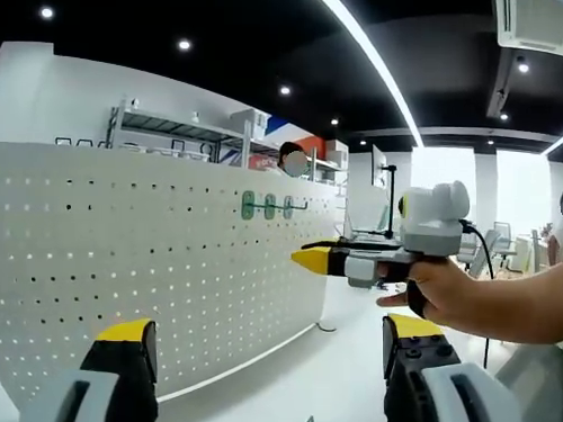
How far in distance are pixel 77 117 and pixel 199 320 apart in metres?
2.626

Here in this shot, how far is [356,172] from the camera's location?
580.1 cm

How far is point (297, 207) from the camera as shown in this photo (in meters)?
0.475

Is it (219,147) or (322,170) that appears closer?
(219,147)

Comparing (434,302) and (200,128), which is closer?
(434,302)

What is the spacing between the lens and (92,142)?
1825 mm

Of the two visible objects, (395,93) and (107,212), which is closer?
(107,212)

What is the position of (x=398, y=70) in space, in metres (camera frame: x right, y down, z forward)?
(1.650, -1.934, 2.595)

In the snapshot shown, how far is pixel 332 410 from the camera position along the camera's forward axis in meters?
0.280

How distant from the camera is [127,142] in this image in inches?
84.49

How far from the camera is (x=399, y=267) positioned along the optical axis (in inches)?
8.18

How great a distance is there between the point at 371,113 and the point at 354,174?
1911 millimetres

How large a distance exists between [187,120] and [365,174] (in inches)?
182.06

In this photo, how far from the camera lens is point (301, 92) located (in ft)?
11.863

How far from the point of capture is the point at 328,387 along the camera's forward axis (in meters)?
0.341

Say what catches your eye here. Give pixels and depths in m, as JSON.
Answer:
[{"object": "upright white pegboard", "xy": [125, 261], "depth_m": 0.228}]

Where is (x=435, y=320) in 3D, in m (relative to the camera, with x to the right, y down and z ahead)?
(0.169, 0.117, 0.199)

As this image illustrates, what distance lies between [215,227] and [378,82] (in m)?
3.727
